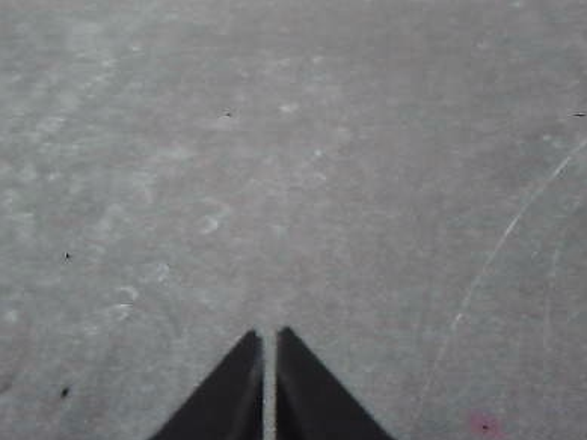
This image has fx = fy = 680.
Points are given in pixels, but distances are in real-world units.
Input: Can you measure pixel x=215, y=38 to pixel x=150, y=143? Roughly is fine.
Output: roughly 185 millimeters
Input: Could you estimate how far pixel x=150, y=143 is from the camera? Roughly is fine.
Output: roughly 426 millimeters
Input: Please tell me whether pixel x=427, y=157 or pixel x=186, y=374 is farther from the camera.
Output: pixel x=427, y=157
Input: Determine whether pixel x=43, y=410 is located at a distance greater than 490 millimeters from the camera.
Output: no
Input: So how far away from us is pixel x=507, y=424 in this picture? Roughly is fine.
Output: roughly 255 millimeters
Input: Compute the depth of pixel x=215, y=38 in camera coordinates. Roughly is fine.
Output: roughly 575 millimeters
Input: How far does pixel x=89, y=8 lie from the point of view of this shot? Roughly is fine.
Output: roughly 644 millimeters
